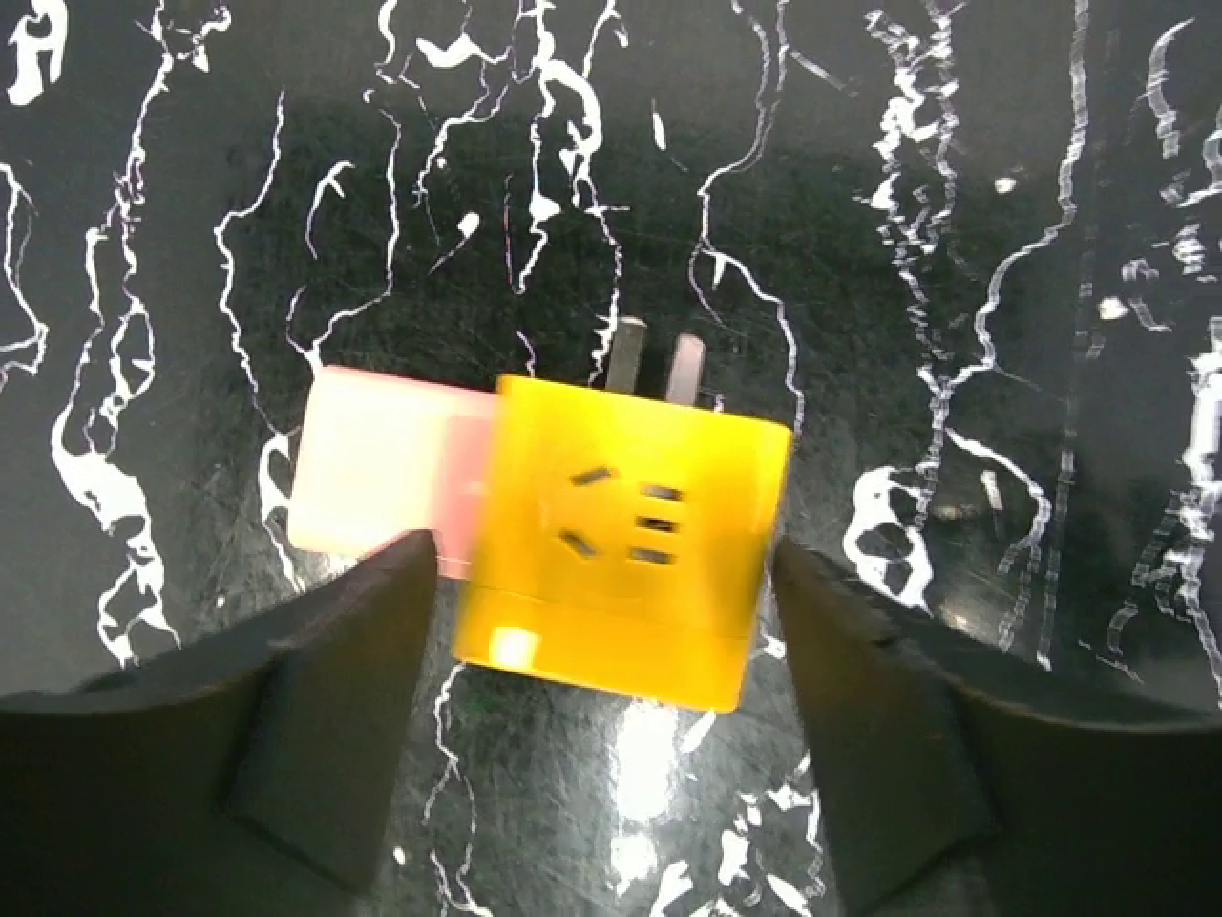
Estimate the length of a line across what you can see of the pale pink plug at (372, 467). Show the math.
Physical span ≈ 3.8 cm
Edges: (298, 454), (476, 485)
Span in the image = √((476 - 298)² + (485 - 454)²) = 181 px
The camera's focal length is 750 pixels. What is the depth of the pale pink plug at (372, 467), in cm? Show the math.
Depth = focal length × physical span / span in the image = 750 × 3.8 / 181 = 15.7 cm
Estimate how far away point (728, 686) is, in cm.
15.0
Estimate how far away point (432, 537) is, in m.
0.151
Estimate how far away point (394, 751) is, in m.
0.126
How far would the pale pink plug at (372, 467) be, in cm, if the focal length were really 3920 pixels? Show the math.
Depth = focal length × physical span / span in the image = 3920 × 3.8 / 181 = 82.3 cm
